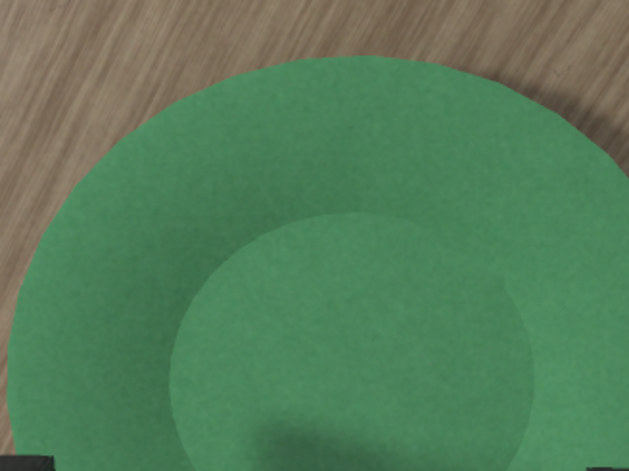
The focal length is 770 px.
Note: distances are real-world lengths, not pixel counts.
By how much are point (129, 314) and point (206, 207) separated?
31 millimetres

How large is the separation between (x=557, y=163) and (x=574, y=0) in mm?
37

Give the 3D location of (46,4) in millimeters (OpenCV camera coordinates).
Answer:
(-58, -50, 170)

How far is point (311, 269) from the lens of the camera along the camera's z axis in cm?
17.8

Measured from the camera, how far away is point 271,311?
0.593 feet

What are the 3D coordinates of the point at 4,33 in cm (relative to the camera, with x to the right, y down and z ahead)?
(-6.8, -4.4, 17.2)

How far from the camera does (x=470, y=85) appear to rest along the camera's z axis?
15.7cm

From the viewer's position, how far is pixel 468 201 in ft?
0.555

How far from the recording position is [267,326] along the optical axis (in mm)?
181

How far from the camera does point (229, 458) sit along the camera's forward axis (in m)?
0.189

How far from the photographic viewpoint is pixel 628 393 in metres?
0.175

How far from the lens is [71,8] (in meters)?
0.170
